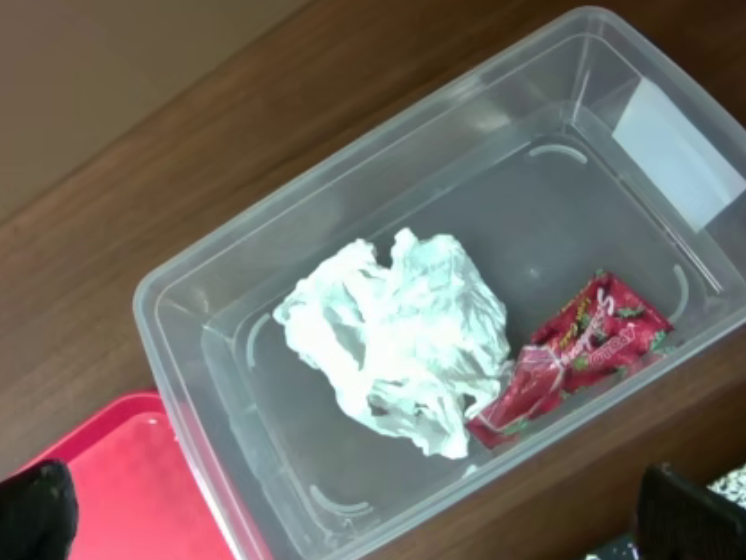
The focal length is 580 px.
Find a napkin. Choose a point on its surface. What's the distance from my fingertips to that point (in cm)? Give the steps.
Where the fingertips would meet: pixel (351, 490), depth ≈ 9.5 cm
Napkin: pixel (402, 343), depth ≈ 35.7 cm
Forward = object depth - fingertip depth = 35.7 - 9.5 = 26.2 cm
Right of the fingertips ≈ 3.1 cm
Down from the fingertips ≈ 0.6 cm
Straight-line distance = √(forward² + right² + down²) = √(26.2² + 3.1² + 0.6²) = 26.4 cm
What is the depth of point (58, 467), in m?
0.091
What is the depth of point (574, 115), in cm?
40.3
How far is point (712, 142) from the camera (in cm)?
29.9
